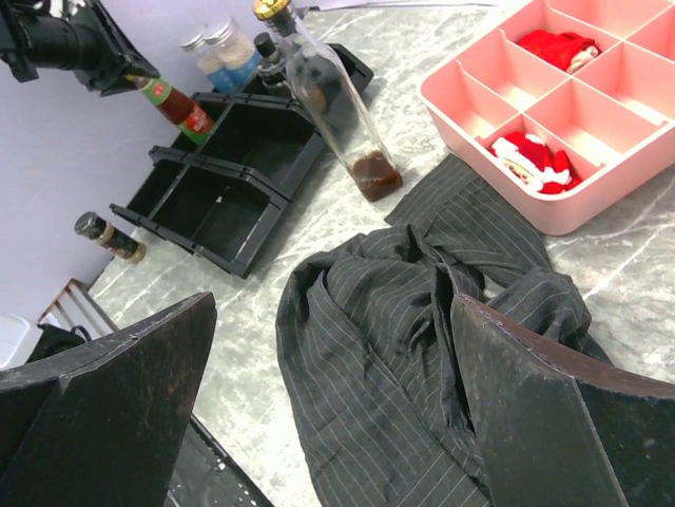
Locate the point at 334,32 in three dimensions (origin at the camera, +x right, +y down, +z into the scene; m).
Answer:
(-0.021, -0.414, 0.778)

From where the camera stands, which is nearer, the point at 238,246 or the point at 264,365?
the point at 264,365

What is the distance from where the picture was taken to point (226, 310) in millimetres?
560

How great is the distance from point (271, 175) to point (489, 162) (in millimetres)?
356

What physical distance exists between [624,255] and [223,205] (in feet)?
1.772

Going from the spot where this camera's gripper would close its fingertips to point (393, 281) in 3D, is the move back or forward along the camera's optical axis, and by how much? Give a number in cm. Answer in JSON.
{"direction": "forward", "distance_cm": 25.5}

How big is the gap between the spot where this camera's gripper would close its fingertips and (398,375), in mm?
265

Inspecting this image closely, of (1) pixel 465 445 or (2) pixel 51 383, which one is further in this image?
(1) pixel 465 445

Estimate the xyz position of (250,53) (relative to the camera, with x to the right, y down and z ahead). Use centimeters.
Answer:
(-15.5, -32.3, 67.2)

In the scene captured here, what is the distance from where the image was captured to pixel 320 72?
15.22 inches

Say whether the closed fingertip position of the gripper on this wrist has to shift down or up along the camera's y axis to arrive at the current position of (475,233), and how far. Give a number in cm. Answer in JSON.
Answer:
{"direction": "up", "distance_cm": 3.8}

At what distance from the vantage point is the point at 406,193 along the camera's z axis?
1.704ft

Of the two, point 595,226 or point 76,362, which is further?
point 595,226

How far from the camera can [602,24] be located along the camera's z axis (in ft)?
1.551

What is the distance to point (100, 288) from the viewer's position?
2.351 ft

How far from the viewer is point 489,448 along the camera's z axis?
0.107m

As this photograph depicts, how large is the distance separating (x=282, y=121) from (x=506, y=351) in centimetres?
58.5

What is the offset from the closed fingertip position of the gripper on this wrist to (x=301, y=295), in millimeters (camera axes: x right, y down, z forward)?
(-44, 30, 313)

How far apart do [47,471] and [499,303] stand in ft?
0.905

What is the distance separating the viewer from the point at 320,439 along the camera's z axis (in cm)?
37.1

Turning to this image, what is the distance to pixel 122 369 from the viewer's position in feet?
0.297

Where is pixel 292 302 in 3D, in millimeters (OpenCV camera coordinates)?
(-58, 56, 456)

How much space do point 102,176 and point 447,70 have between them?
2.011 ft

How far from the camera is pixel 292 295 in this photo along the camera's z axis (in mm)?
455

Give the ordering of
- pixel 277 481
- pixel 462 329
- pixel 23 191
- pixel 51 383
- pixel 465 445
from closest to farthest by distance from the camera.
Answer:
pixel 51 383
pixel 462 329
pixel 465 445
pixel 277 481
pixel 23 191

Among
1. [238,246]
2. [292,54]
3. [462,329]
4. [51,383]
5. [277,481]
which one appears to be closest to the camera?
[51,383]

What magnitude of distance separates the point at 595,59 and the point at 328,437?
446mm
